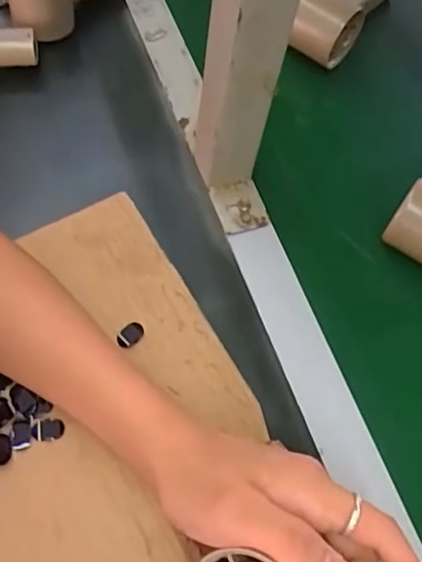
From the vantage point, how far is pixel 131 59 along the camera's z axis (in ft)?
1.69

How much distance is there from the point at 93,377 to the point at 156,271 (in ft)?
0.37

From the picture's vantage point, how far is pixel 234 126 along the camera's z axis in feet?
1.26

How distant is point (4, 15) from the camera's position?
54.3cm

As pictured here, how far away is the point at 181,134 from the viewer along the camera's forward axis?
0.48 metres

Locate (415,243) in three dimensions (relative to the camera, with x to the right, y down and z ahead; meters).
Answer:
(0.152, -0.028, 0.422)

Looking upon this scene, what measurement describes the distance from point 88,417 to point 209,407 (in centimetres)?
9.0

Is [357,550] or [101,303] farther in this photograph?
[101,303]

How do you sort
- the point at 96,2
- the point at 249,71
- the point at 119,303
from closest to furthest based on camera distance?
the point at 249,71 → the point at 119,303 → the point at 96,2

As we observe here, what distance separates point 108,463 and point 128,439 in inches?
2.03

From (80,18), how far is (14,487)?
41.9cm

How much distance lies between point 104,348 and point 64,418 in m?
0.06

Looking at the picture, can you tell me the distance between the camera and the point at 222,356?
0.39m

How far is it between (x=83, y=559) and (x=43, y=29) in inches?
17.05

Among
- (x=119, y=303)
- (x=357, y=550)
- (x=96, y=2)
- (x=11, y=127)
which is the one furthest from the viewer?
(x=96, y=2)

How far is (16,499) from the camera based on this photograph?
344 millimetres

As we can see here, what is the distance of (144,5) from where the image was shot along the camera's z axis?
56.0 centimetres

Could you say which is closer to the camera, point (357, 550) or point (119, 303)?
point (357, 550)

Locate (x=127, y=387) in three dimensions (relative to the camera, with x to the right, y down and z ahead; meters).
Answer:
(-0.048, 0.062, 0.325)

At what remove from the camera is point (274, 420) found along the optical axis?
0.40 m

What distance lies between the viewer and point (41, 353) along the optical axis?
33.3 centimetres

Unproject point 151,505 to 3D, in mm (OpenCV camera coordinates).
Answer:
(-37, 139, 348)

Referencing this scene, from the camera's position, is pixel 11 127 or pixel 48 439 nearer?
pixel 48 439
